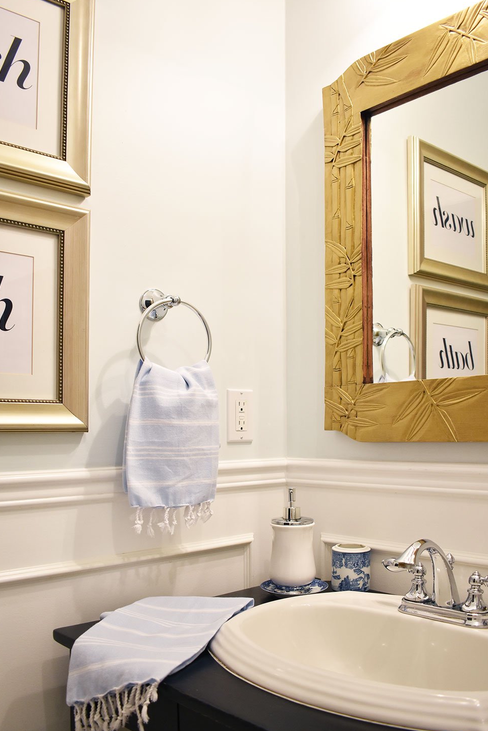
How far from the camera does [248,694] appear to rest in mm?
792

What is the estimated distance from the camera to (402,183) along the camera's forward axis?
1243mm

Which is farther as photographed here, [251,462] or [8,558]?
[251,462]

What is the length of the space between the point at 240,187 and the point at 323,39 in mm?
394

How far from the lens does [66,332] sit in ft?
3.63

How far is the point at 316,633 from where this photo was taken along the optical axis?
1.07 metres

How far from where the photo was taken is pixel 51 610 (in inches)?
42.2

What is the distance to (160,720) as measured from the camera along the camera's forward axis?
857 millimetres

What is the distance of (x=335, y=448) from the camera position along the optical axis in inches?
53.9

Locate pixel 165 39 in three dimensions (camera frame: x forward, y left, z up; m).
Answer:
(1.32, 0.16, 0.68)

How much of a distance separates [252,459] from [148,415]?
1.19ft

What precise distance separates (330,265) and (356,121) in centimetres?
30

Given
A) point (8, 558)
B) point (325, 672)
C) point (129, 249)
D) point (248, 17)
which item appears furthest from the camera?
point (248, 17)

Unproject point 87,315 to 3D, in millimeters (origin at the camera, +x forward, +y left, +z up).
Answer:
(1135, 281, 91)

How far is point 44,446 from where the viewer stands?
1.08m

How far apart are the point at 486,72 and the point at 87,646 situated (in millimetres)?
1146

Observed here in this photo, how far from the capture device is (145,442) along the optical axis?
112 cm

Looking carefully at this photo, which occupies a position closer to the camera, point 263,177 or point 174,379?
point 174,379

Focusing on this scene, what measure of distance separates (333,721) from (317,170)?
113 cm

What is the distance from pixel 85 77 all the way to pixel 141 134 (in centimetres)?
15

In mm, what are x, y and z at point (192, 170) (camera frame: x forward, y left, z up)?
(1351, 110, 417)

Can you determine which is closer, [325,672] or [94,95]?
[325,672]

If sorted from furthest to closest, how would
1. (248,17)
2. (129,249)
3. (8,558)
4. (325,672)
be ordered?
(248,17) → (129,249) → (8,558) → (325,672)
